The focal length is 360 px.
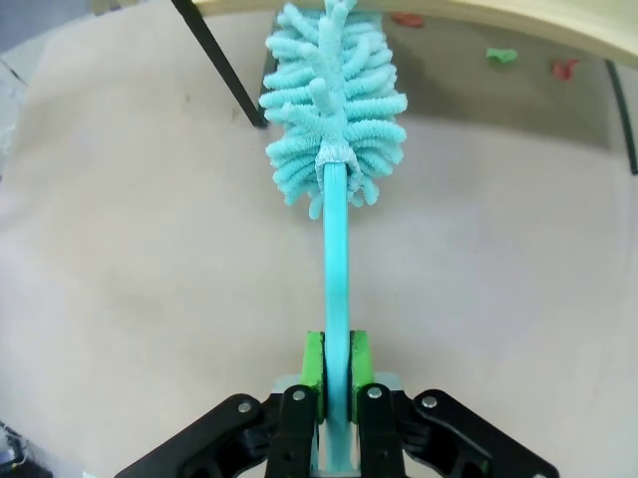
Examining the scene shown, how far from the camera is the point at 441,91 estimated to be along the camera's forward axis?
30.6cm

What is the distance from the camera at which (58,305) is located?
0.326 metres

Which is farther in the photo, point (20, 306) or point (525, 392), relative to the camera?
point (20, 306)

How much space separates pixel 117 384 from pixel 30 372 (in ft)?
0.502

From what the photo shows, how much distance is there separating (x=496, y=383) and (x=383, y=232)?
0.166m

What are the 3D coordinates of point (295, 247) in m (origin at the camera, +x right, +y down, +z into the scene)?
(-0.018, 0.000, 0.303)

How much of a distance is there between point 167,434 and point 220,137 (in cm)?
29.2

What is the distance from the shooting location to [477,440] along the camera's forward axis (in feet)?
0.263

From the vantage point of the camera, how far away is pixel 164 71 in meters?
0.345

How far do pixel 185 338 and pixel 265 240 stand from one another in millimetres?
115

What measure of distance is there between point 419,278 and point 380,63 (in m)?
0.190

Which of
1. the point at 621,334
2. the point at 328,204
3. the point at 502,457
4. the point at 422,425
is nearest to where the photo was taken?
the point at 502,457

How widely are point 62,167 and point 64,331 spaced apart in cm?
19.1

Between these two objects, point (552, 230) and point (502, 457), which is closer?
point (502, 457)

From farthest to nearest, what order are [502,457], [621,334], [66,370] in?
[66,370] > [621,334] > [502,457]

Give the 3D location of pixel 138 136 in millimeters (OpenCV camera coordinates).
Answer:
(-190, -117, 337)

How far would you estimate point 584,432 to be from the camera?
24.7 cm

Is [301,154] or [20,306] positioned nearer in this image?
[301,154]

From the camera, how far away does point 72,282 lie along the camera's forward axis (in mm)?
327

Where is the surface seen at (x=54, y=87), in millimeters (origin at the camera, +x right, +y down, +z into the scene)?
(-367, -223, 370)

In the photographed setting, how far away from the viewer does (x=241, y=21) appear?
1.123ft

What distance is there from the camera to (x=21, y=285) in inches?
13.28

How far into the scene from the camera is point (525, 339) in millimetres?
269
